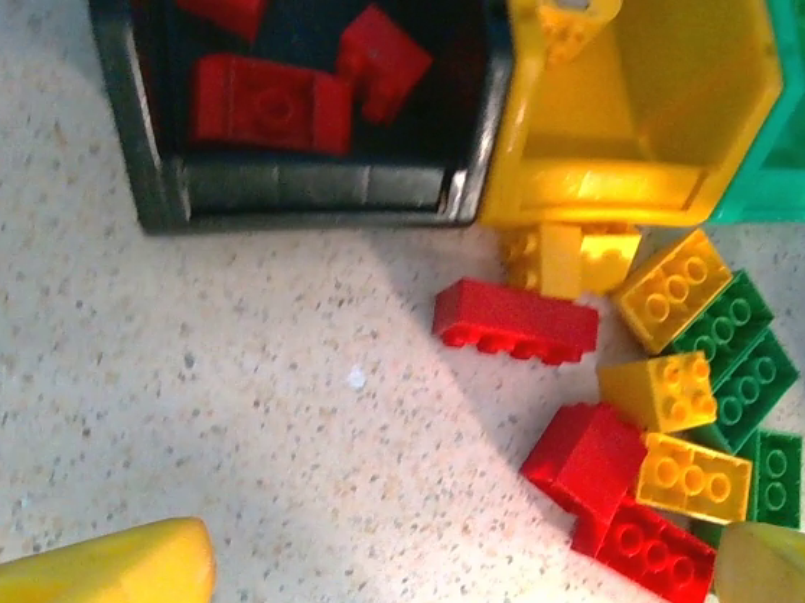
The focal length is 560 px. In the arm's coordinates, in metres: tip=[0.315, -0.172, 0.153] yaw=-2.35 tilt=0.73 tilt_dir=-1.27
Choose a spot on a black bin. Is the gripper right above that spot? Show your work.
Black bin: at (310, 188)
Where the gripper would land: (325, 482)
Error right in the image ≈ -0.015 m
Error up in the image ≈ 0.103 m
Image right, in the arm's axes = (cos(yaw), sin(yaw)) = (cos(-2.35), sin(-2.35)) = (-0.703, -0.711)
Image up, in the arm's axes = (-sin(yaw), cos(yaw)) = (0.711, -0.703)
Move = error right × image right + error up × image up = -0.015 × (-0.703, -0.711) + 0.103 × (0.711, -0.703) = (0.084, -0.062) m
Goal = tip + move = (0.315, -0.172) + (0.084, -0.062) = (0.399, -0.234) m
Distance to move = √(0.084² + (-0.062)²) = 0.104 m
Lined up (within 0.02 m)? 0.104 ≥ 0.02, so no
